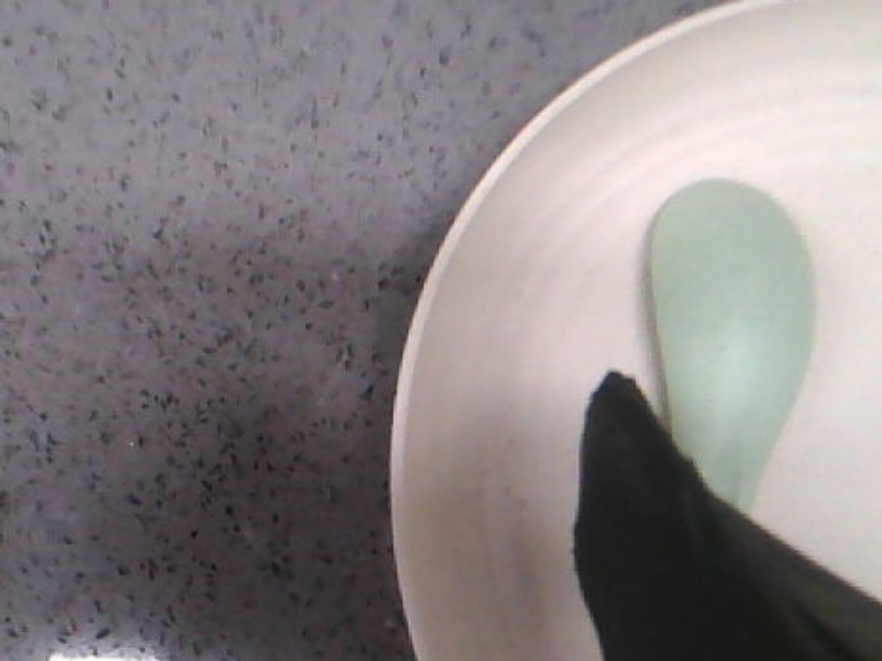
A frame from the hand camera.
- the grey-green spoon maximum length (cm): 7
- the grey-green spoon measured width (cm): 3
